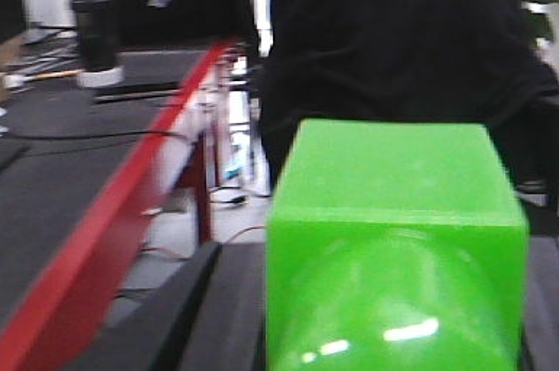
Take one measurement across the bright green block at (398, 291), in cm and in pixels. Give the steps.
Real span ≈ 3.1 cm
Opposite edges: (265, 290), (524, 292)
Span in pixels = sqrt((524 - 265)^2 + (292 - 290)^2) = 259 px
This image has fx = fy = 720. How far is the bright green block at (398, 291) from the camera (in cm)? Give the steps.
Depth = focal length * real span / span in pixels = 720 * 3.1 / 259 = 8.6 cm
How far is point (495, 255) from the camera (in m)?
0.086
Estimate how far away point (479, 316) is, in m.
0.079
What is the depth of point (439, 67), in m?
1.573
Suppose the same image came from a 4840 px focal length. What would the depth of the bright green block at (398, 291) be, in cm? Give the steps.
Depth = focal length * real span / span in pixels = 4840 * 3.1 / 259 = 57.9 cm
